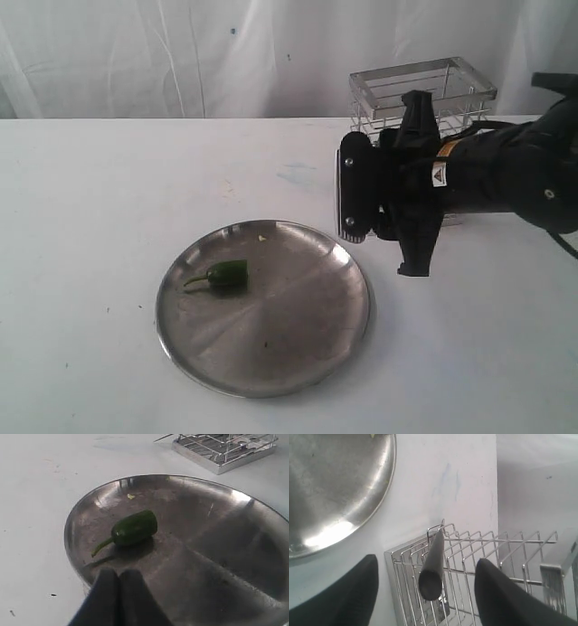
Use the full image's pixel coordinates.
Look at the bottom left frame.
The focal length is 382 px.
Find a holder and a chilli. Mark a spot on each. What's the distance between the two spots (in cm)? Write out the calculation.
Holder: pixel (224, 442), depth ≈ 61.4 cm
Chilli: pixel (134, 527), depth ≈ 39.3 cm
Gap in the image plane ≈ 19.5 cm
Depth gap = 61.4 − 39.3 = 22.1 cm
Straight-line distance = √(gap in the image plane² + depth gap²) = √(19.5² + 22.1²) = 29.5 cm
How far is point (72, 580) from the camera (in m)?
0.351
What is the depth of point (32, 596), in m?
0.331
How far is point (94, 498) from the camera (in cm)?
45.6
